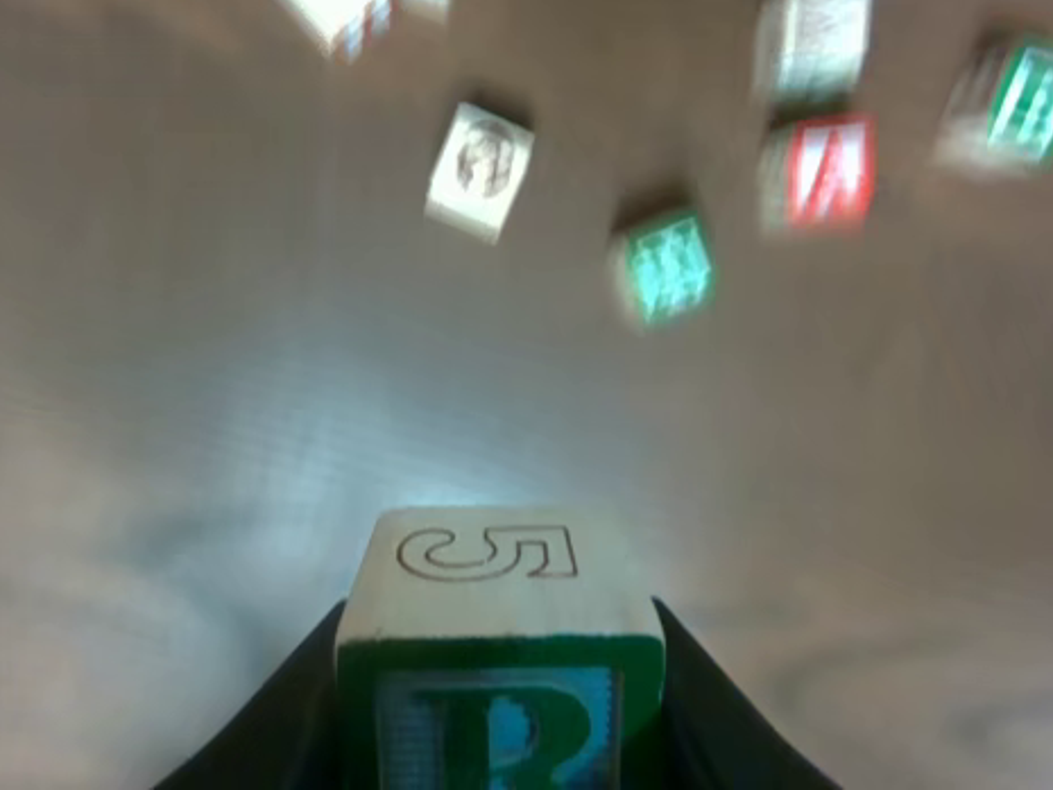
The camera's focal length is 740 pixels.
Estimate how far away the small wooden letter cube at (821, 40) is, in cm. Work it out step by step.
True span ≈ 3.8 cm
Edges: (757, 40), (868, 40)
Apparent span = 868 - 757 = 111 px
Depth = focal length * true span / apparent span = 740 * 3.8 / 111 = 25.3 cm
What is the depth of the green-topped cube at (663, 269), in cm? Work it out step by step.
True span ≈ 3.6 cm
Edges: (648, 223), (678, 313)
Apparent span = sqrt((678 - 648)^2 + (313 - 223)^2) = 95 px
Depth = focal length * true span / apparent span = 740 * 3.6 / 95 = 28.0 cm
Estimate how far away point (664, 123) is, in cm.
29.3
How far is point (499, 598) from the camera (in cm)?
7.5
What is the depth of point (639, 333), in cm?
31.0
